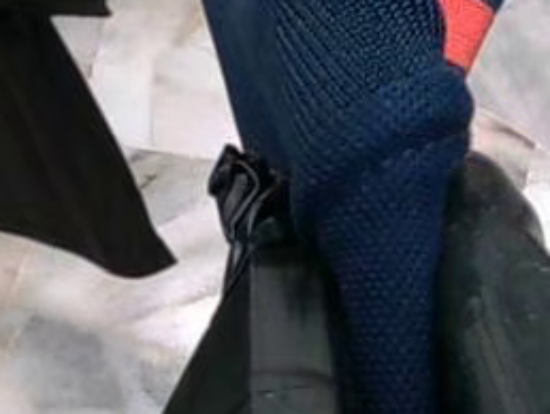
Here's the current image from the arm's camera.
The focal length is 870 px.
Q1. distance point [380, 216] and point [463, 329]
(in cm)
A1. 1.1 centimeters

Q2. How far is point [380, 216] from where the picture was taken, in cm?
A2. 6.7 centimeters

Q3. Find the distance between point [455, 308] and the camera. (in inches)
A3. 2.5 inches

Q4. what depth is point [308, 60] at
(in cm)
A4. 7.3 centimeters

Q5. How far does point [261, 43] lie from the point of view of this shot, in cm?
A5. 7.8 centimeters

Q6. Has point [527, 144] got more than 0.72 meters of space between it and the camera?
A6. yes

